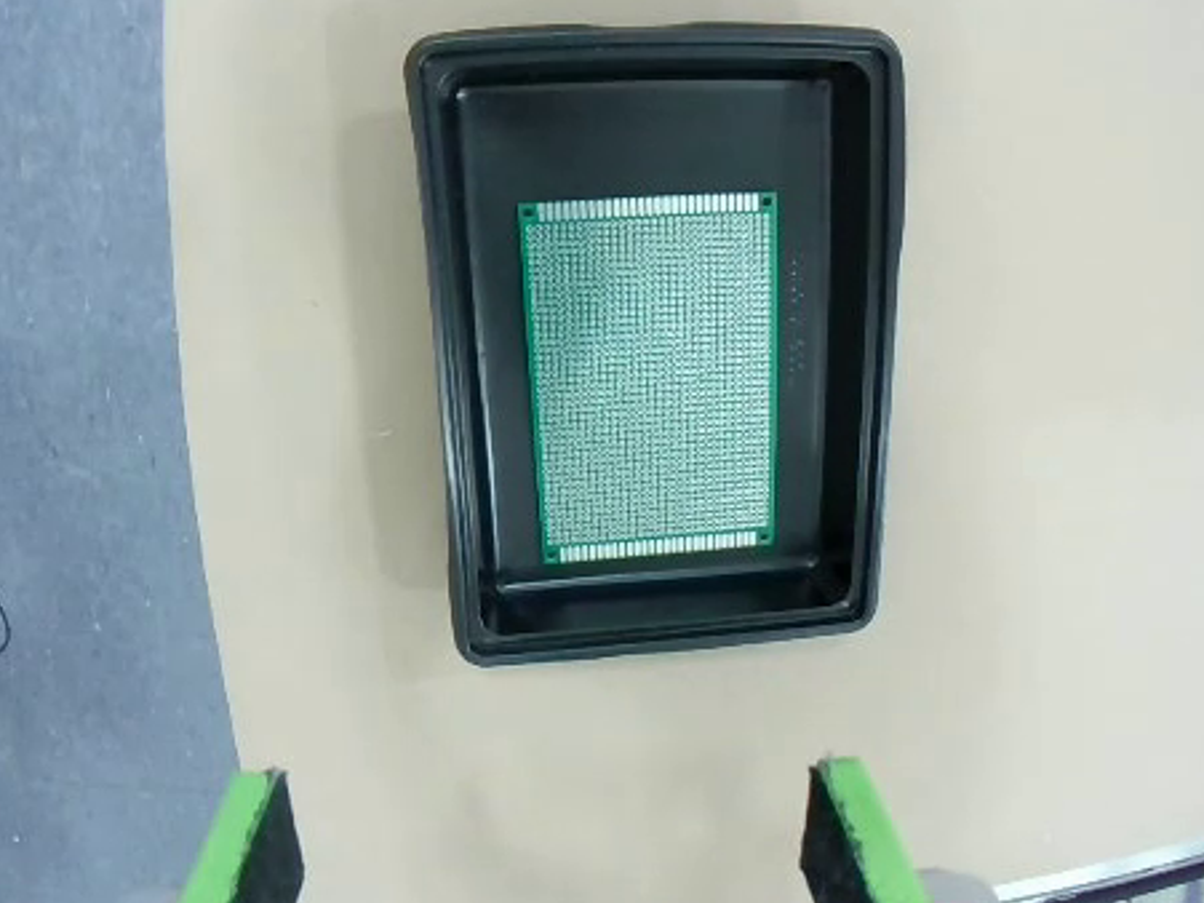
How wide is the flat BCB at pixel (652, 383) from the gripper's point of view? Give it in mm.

Approximately 78 mm.

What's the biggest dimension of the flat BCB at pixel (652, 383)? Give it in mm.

Approximately 118 mm.

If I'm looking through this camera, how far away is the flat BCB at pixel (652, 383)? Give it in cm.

Approximately 30.1 cm.

